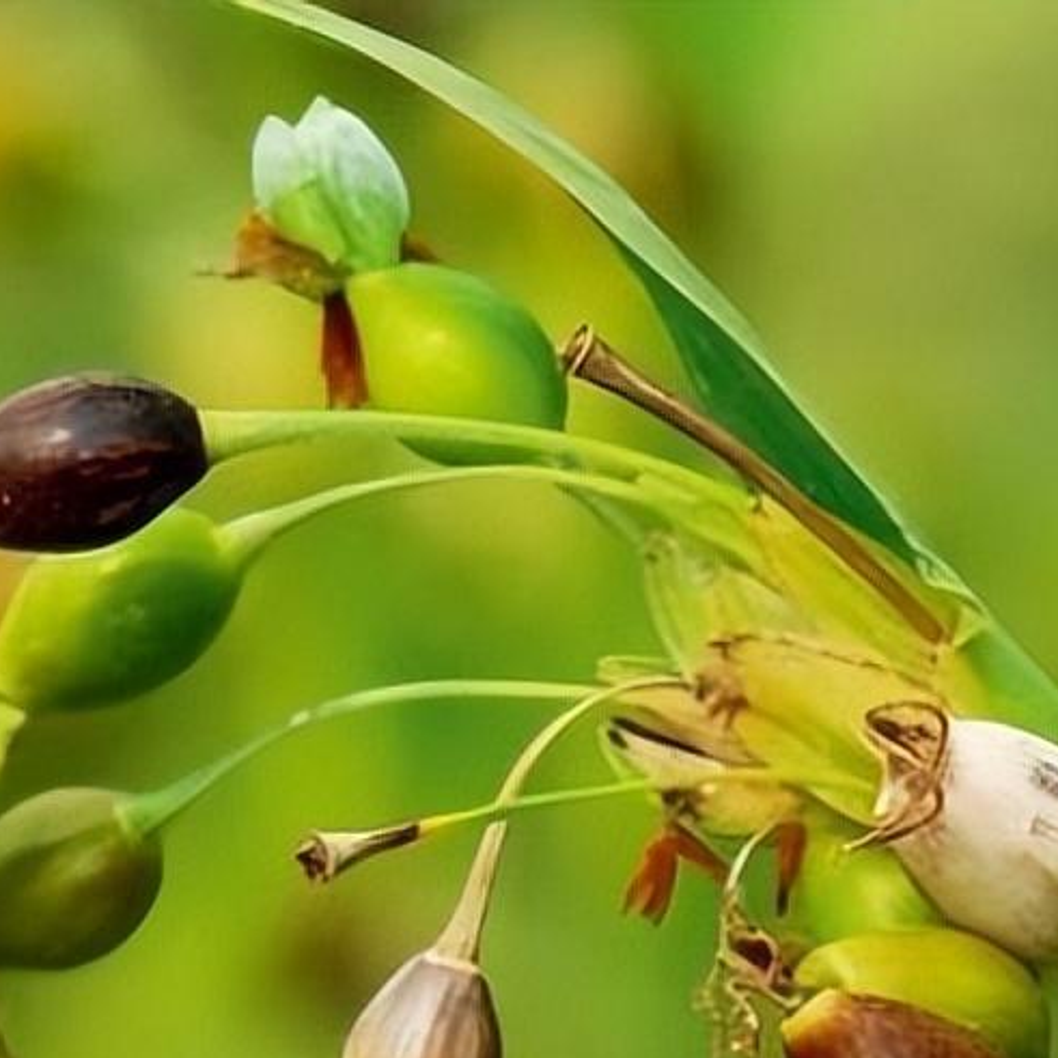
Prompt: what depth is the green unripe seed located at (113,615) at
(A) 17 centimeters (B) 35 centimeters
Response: A

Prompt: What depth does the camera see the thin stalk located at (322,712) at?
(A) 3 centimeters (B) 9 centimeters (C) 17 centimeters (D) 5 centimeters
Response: C

